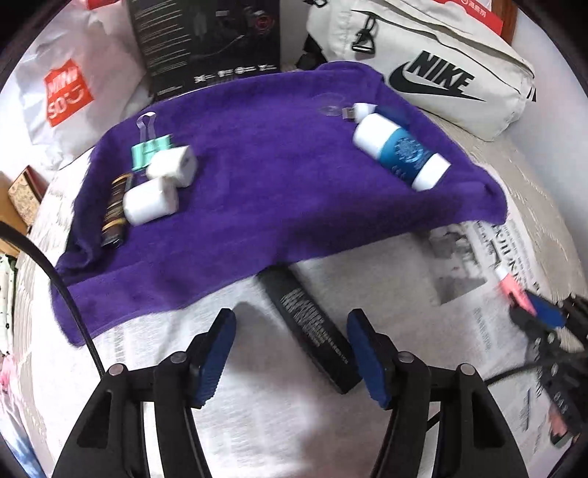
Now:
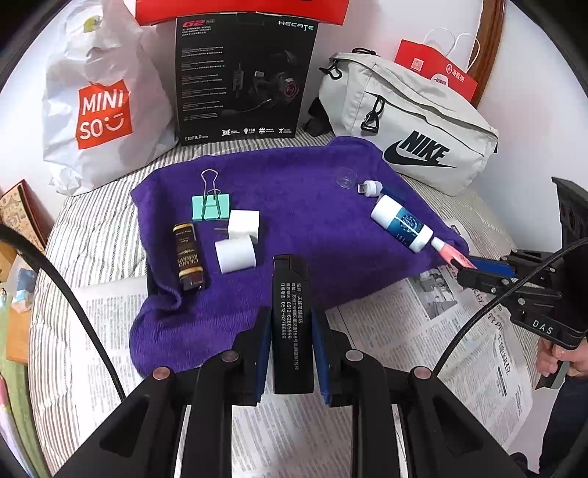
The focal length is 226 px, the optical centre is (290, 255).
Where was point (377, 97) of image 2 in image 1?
[369, 15]
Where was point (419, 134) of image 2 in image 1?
[431, 55]
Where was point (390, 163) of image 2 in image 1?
[398, 91]
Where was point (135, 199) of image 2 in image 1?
[90, 159]
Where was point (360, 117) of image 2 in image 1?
[350, 38]
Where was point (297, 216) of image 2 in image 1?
[248, 149]
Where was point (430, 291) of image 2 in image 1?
[444, 259]
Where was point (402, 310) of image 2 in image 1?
[390, 285]
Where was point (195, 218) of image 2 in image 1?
[135, 168]
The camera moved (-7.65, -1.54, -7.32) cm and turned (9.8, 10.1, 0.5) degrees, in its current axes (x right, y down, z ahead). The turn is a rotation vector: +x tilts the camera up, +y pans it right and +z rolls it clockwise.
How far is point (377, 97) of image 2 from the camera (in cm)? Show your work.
Same point in image 1: (369, 15)
Lens distortion: too large to triangulate
Depth by eye ≈ 27.6 cm
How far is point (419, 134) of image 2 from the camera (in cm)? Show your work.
Same point in image 1: (431, 55)
Lens distortion: too large to triangulate
Depth by eye ≈ 29.6 cm
